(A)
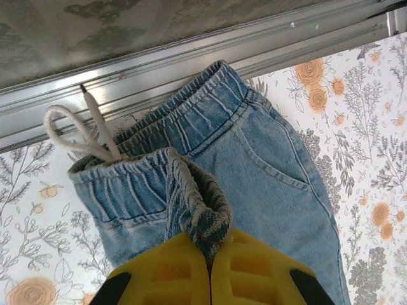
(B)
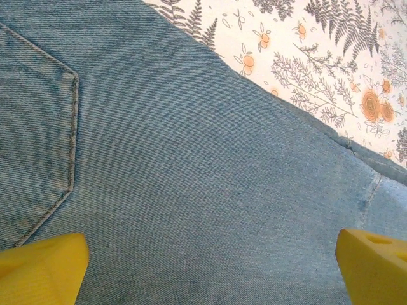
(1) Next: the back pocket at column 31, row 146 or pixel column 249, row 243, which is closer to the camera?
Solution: back pocket at column 31, row 146
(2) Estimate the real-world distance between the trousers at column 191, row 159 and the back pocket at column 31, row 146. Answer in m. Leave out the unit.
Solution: 0.098
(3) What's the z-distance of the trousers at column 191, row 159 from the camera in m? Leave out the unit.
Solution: 0.183
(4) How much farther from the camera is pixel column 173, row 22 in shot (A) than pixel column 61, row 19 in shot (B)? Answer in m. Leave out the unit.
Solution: 0.075
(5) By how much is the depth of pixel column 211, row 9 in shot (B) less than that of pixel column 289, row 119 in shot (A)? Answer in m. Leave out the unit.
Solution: 0.092
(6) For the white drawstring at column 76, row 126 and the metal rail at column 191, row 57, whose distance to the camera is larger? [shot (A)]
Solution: metal rail
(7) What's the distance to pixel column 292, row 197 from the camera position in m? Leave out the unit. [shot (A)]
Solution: 0.313
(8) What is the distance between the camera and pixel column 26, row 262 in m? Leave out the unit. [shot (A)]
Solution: 0.236
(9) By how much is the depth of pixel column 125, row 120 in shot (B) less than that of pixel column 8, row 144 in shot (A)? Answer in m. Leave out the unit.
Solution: 0.067
